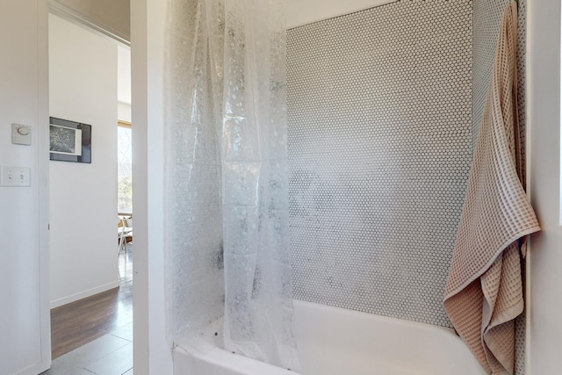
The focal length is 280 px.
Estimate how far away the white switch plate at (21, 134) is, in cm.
151.2
